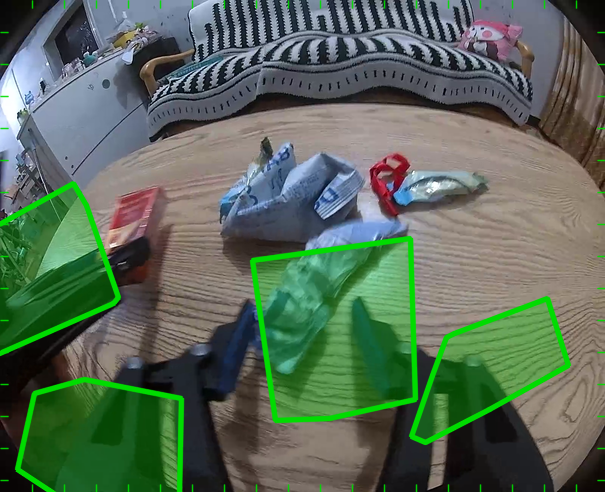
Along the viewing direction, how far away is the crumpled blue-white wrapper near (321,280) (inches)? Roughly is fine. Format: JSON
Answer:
{"value_in": 5}
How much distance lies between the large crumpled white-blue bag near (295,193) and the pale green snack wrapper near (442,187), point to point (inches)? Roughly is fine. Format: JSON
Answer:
{"value_in": 5}
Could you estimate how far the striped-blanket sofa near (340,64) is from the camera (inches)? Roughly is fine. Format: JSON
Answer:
{"value_in": 22}
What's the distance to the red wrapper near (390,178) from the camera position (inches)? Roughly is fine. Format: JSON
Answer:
{"value_in": 7}
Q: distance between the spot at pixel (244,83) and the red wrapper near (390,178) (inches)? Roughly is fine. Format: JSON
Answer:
{"value_in": 28}
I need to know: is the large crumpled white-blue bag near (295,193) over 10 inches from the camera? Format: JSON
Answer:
{"value": false}
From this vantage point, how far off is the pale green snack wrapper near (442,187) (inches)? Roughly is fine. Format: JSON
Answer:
{"value_in": 6}
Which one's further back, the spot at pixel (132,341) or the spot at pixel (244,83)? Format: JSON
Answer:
{"value": "spot at pixel (244,83)"}
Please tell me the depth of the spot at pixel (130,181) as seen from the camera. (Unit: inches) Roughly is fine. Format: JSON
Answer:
{"value_in": 12}
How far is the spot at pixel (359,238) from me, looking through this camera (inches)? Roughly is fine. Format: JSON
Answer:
{"value_in": 6}
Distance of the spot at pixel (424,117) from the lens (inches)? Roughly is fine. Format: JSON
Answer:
{"value_in": 10}
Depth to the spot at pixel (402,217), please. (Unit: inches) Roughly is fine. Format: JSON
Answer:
{"value_in": 7}
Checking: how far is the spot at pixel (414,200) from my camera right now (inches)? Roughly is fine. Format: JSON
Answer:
{"value_in": 6}
